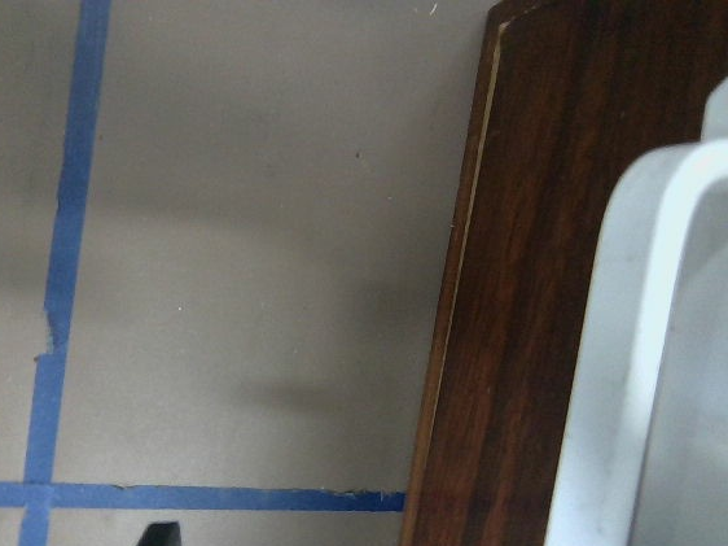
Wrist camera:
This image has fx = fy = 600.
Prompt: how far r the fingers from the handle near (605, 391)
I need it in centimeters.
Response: 7.6

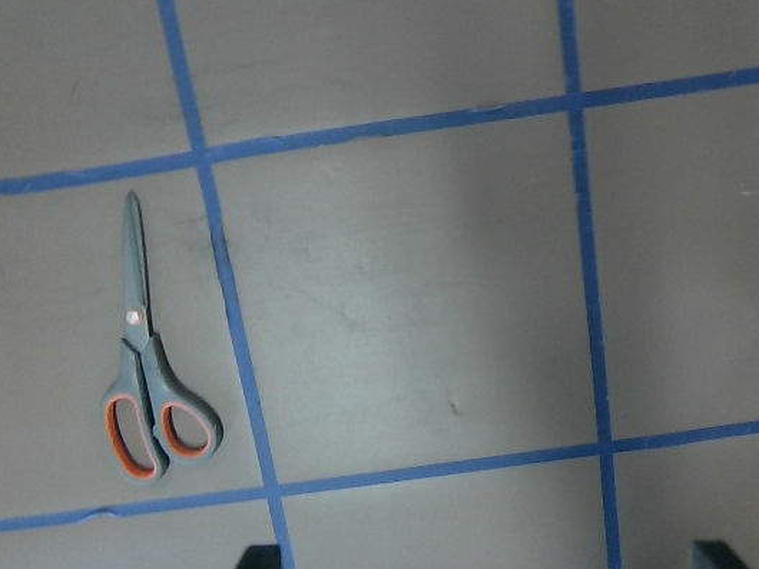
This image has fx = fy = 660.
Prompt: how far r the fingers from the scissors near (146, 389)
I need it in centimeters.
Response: 36.5

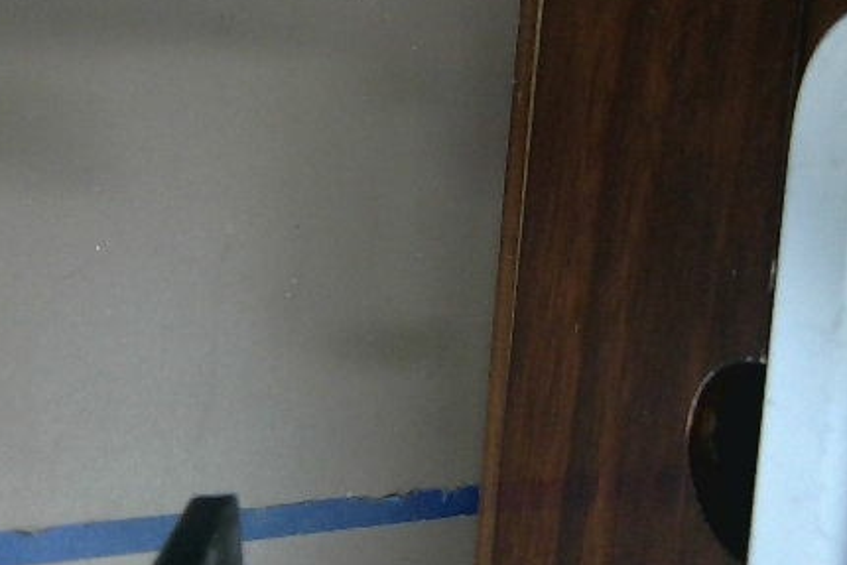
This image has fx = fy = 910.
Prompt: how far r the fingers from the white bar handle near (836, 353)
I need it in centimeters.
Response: 6.5

